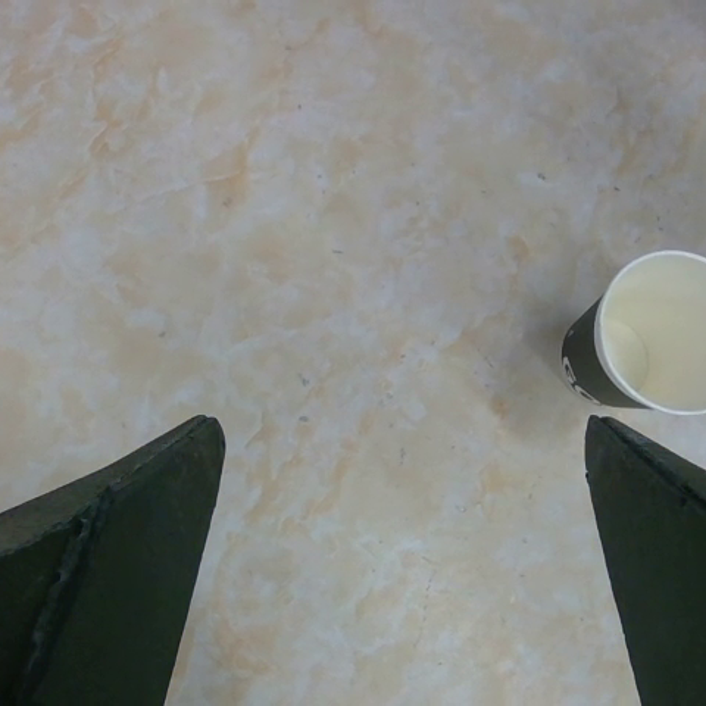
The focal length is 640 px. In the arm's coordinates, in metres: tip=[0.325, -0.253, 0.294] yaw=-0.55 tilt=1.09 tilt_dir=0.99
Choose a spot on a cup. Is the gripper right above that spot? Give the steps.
Cup: pixel (662, 346)
Going straight down, the gripper lands at: (379, 473)
Offset right in the image ≈ 0.185 m
Offset up in the image ≈ 0.082 m
Image right, in the arm's axes = (cos(yaw), sin(yaw)) = (cos(-0.55), sin(-0.55)) = (0.853, -0.523)
Image up, in the arm's axes = (-sin(yaw), cos(yaw)) = (0.523, 0.853)
Move = offset right × image right + offset up × image up = 0.185 × (0.853, -0.523) + 0.082 × (0.523, 0.853) = (0.201, -0.027) m
Goal = tip + move = (0.325, -0.253) + (0.201, -0.027) = (0.526, -0.280) m
Length of the move = √(0.201² + (-0.027)²) = 0.203 m
Lined up (within 0.02 m)? 0.203 ≥ 0.02, so no
